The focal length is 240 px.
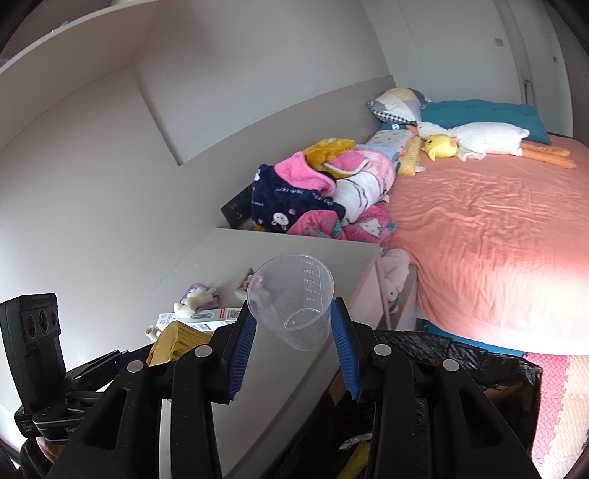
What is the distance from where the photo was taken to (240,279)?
0.435 meters

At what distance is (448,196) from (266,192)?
2.424 feet

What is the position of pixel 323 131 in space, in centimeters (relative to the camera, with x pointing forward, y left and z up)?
(105.6, -14.3, 53.0)

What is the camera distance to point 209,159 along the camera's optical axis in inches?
25.00

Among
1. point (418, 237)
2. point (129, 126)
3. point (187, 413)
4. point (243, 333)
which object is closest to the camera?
point (187, 413)

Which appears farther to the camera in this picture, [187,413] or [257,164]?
[257,164]

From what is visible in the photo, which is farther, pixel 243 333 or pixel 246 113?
pixel 246 113

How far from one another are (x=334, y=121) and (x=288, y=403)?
123.7 cm

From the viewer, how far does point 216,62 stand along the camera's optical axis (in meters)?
0.583

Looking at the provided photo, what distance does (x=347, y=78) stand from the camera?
122.7 cm

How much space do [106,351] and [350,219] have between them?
791mm

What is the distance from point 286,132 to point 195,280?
2.186ft

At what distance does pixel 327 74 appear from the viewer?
1.055 m

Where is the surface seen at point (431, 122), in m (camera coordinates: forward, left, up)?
(1.245, -0.928, 0.805)

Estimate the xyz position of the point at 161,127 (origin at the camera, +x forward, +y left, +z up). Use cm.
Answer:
(50.7, 35.9, 30.7)

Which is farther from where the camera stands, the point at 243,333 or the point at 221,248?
the point at 221,248

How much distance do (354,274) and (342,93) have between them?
4.096 ft

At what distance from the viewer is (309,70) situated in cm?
93.8

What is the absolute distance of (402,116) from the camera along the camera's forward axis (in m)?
1.362

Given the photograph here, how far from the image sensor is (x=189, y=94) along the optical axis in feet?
1.790

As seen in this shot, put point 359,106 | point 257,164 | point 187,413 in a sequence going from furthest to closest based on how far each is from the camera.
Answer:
point 359,106 > point 257,164 > point 187,413

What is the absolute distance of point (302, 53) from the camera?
88.7 centimetres

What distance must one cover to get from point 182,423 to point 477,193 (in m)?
1.102
